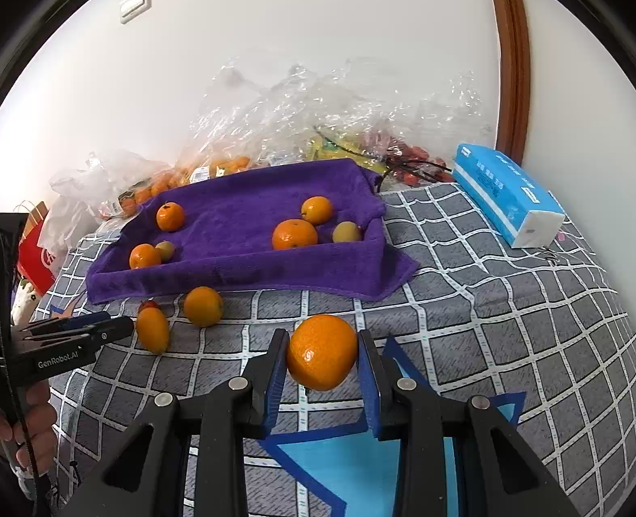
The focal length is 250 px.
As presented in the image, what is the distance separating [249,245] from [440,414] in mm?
245

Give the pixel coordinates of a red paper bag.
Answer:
(33, 257)

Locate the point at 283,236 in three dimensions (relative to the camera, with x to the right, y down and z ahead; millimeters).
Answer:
(-31, -20, 225)

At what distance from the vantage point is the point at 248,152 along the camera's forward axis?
1.383 ft

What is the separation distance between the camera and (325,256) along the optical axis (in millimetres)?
198

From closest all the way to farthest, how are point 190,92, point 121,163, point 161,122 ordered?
point 121,163
point 190,92
point 161,122

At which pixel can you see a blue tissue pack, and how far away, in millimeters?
(508,192), 206 millimeters

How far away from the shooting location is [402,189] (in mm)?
337

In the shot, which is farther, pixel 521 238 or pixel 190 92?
pixel 190 92

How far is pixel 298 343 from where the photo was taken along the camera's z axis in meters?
0.105

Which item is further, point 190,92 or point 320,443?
point 190,92

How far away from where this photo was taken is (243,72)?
1.209ft

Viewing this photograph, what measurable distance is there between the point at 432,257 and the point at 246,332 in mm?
182

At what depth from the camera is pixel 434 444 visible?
1.83 inches

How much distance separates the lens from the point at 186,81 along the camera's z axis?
36.6 cm

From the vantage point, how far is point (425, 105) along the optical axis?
0.367m

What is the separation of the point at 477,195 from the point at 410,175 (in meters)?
0.109

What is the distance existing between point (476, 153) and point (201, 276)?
351 millimetres

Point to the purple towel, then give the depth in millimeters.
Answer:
(236, 216), 321 millimeters

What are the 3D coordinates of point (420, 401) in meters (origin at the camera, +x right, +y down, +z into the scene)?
(0.032, 0.044, 0.064)
